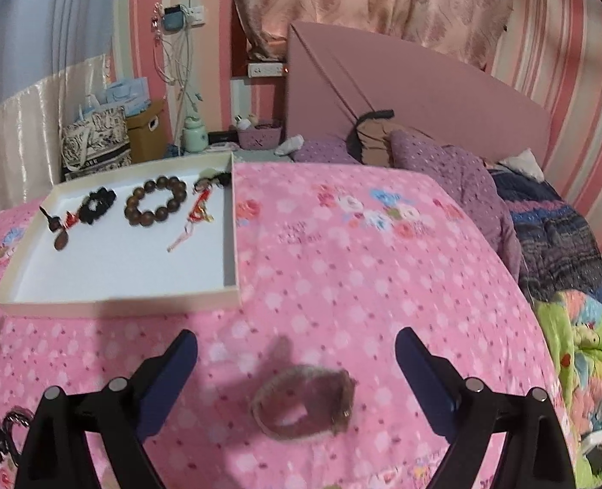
I need the actual distance from the point at 340,378 to the point at 191,230, not the on-screen one.

Approximately 0.228 m

How far away does the point at 448,427 sit from the point where this was shot?

Approximately 0.057 m

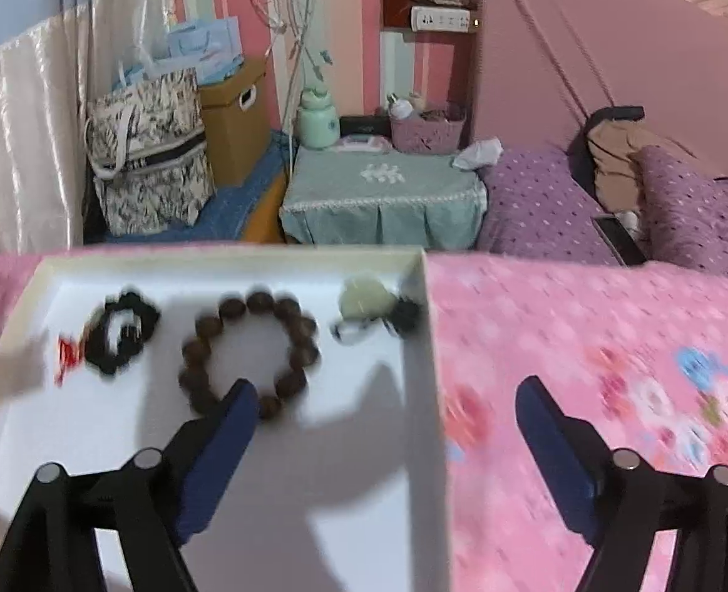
I need the actual distance from the point at 287,502 to the point at 172,366, not the on-screen one.

Approximately 0.118 m

How far away does the point at 340,374 sit from the point where this was shot?

Approximately 0.230 m

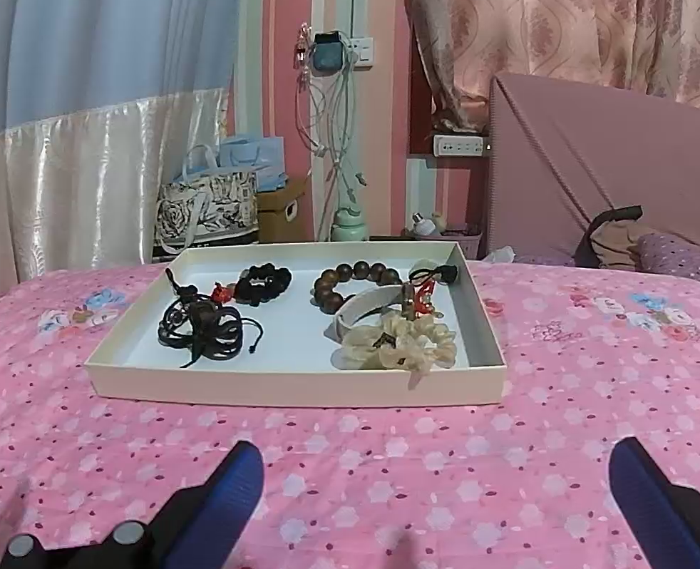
I need the actual distance from the point at 486,518 to the point at 651,416, not the on-screen one.

Approximately 0.154 m

How far away does the point at 217,485 sit from the point where this was shot?

Approximately 0.088 m

